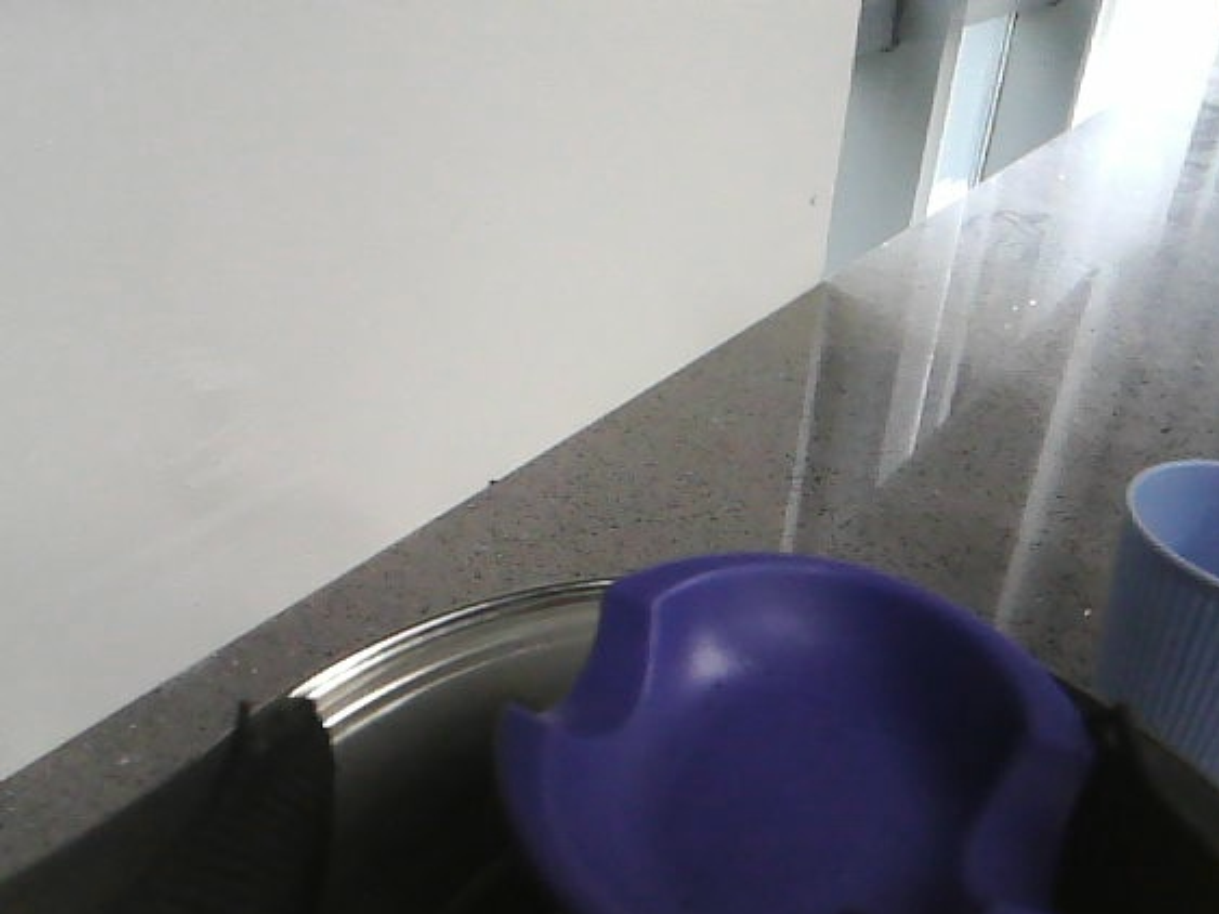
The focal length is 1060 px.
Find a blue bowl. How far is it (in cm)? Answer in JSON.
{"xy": [795, 791], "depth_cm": 11.4}
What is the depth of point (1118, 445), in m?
0.601
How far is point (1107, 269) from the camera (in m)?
0.848
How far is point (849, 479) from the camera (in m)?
0.548
